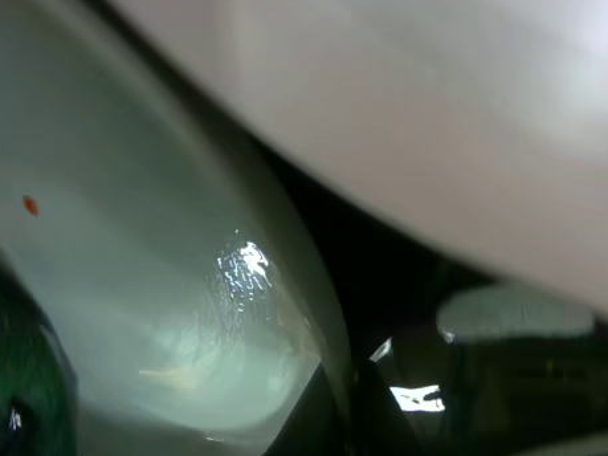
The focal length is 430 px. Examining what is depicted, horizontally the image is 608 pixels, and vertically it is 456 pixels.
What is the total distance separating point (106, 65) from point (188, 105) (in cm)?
1.7

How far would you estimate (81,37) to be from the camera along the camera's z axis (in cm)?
8.3

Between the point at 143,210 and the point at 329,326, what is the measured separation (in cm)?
5.1

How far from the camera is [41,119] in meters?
0.101

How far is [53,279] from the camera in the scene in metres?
0.135

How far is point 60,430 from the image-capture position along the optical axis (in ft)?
0.512

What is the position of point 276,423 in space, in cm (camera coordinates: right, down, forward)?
(-0.7, 5.4, 12.0)

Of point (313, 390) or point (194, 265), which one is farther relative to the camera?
point (194, 265)

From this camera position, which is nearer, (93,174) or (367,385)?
(367,385)

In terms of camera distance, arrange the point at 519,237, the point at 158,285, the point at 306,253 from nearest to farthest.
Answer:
the point at 519,237 < the point at 306,253 < the point at 158,285

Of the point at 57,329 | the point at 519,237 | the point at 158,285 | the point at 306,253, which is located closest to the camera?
the point at 519,237

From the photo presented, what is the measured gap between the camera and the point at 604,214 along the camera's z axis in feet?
0.198

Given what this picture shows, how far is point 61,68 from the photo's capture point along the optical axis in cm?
9.0

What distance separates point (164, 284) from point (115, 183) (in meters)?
0.029

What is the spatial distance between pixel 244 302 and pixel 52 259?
63 mm

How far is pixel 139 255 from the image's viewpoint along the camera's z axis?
114 millimetres

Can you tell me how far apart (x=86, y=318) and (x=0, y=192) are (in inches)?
1.68

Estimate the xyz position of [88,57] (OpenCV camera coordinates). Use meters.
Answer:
(-0.040, -0.032, 0.084)

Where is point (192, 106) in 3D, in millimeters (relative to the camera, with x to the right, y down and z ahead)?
(-20, -22, 81)

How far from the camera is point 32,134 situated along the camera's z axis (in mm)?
105

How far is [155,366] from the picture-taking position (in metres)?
0.135

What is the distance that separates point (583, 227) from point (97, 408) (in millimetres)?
159

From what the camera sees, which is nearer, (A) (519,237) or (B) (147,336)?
(A) (519,237)
